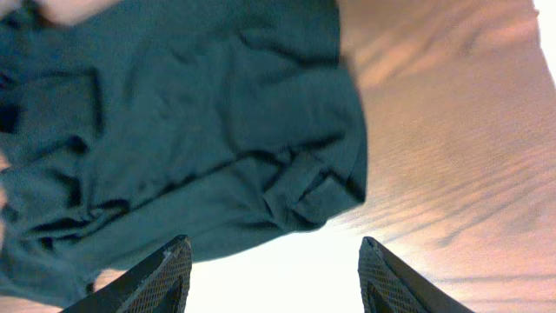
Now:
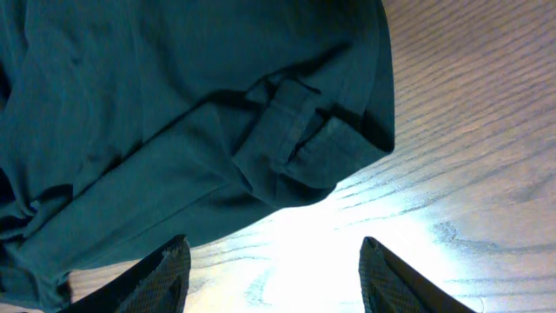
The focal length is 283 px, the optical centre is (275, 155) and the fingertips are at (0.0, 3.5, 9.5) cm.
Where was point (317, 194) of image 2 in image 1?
[313, 226]
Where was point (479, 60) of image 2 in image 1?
[416, 157]
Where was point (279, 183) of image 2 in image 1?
[290, 215]
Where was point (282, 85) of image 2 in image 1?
[300, 154]
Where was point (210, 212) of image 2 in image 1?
[235, 231]
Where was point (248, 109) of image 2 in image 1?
[275, 164]
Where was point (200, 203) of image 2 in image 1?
[228, 224]
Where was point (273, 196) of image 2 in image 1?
[285, 222]
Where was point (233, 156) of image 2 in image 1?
[263, 193]
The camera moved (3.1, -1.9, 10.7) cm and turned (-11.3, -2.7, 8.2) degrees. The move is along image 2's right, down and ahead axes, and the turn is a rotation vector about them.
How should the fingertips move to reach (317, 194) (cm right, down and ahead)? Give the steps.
In image 1: (313, 226)
Lens distortion: small
Without the rotation = (313, 226) rotated by (11.3, 2.7, -8.2) degrees = (331, 162)
Shift in y = 162 − 194 = -32 px
Pixels from centre = 162 − 155 = 7 px
Depth = (focal length × move down − pixels from centre × move ahead) / shift = (283 × (-1.9) − 7 × 10.7) / (-32) = (-537.7 − 74.9) / (-32) = -612.6 / (-32) = 19.1 cm
Right of the camera = (x − centre x) × depth / focal length = (317 − 275) × 19.1 / 283 = 2.8 cm
Down from the camera = (y − centre y) × depth / focal length = (194 − 155) × 19.1 / 283 = 2.6 cm
From the fingertips = (right, down, depth) − fingertips = (2.8, 2.6, 19.1) − (0.0, 3.5, 9.5) = (2.8, -0.9, 9.6) cm
Between the fingers? no
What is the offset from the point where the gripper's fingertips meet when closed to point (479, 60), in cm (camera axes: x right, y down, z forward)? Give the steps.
In image 1: (416, 157)
Lens distortion: small
Without the rotation = (416, 157) rotated by (11.3, 2.7, -8.2) degrees = (432, 78)
Shift in x = 432 − 479 = -47 px
Pixels from centre = 432 − 275 = 157 px
Depth = (focal length × move right − pixels from centre × move ahead) / shift = (283 × 3.1 − 157 × 10.7) / (-47) = (877.3 − 1679.9) / (-47) = -802.6 / (-47) = 17.1 cm
Right of the camera ≈ 12.5 cm
Down from the camera ≈ -5.8 cm
From the fingertips = (right, down, depth) − fingertips = (12.5, -5.8, 17.1) − (0.0, 3.5, 9.5) = (12.5, -9.3, 7.6) cm
Between the fingers? no
